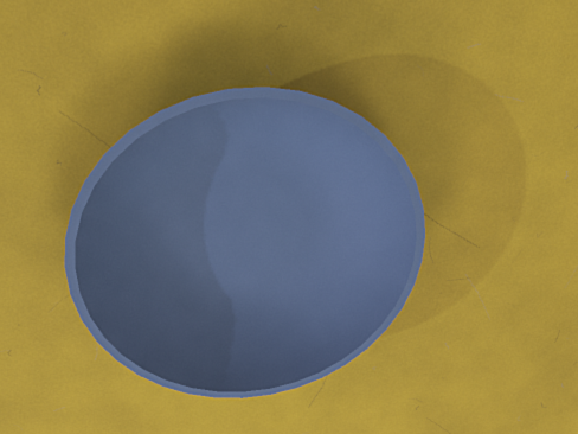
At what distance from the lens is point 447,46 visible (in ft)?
0.64

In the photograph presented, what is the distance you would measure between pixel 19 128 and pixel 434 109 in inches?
5.33

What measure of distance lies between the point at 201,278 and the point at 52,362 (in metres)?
0.07

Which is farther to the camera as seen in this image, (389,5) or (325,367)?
(325,367)

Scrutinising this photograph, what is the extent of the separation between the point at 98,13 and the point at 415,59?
0.10 metres

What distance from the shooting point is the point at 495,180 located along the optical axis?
22.2 cm

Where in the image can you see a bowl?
(244, 242)

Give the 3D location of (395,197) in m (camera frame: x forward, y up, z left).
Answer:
(0.195, 0.006, -0.035)

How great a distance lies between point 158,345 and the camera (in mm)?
209

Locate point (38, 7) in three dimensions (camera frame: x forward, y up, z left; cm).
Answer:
(16.7, 6.0, 7.1)

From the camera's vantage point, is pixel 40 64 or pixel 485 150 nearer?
pixel 40 64

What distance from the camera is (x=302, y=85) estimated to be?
192 millimetres

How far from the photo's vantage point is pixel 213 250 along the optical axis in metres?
0.21

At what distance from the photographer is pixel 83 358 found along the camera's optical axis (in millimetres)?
227

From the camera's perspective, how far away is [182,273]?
21.2 centimetres

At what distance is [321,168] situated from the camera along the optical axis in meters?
0.20

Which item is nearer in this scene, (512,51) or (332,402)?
(512,51)

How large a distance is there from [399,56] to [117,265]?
11.5 cm
